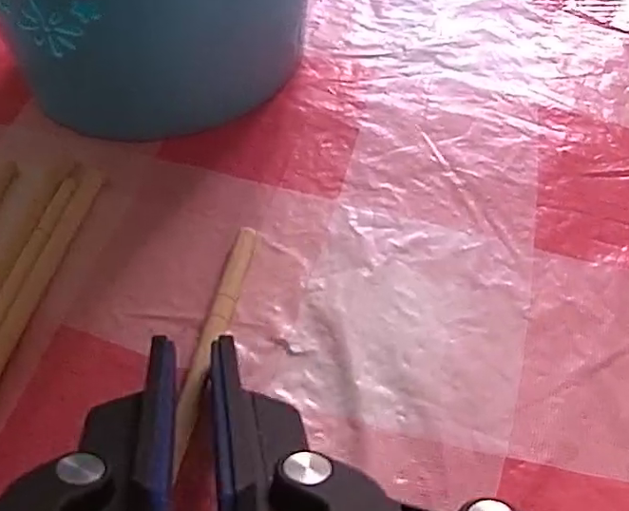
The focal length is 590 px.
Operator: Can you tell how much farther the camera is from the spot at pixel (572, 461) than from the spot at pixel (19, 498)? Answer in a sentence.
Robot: The spot at pixel (572, 461) is farther by 2.0 in.
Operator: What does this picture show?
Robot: A black two-fingered gripper is positioned around a thin wooden stick on a checked table covering, with more sticks to the left and a blue-green container behind.
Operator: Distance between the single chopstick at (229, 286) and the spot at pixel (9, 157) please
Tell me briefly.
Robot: Estimated: 3.3 in.
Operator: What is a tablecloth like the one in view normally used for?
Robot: It is used to cover and protect a table.
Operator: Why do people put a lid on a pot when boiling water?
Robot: A lid keeps the heat in so the water boils faster.
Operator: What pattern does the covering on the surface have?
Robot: It has a red, pink and white checked pattern.
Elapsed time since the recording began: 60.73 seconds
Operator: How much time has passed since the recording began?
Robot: 60.73 seconds
